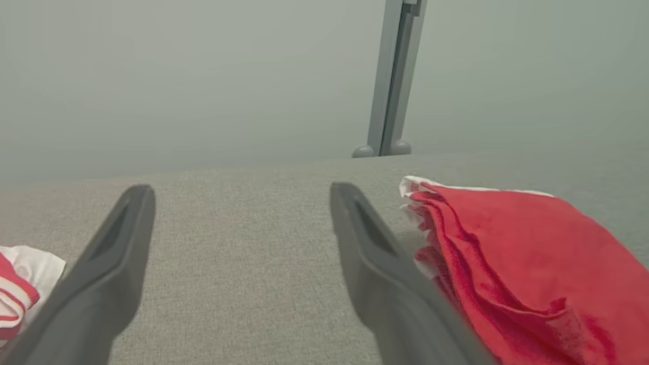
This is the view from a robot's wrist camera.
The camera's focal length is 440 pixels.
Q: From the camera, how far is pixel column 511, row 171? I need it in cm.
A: About 51.0 cm.
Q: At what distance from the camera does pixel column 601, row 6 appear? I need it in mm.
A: About 831 mm.
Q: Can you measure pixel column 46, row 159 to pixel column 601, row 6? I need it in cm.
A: About 98.9 cm.
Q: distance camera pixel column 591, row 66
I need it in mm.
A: About 891 mm.
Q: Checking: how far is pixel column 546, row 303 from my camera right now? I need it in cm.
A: About 26.3 cm.
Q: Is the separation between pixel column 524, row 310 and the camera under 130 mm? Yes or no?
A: No.
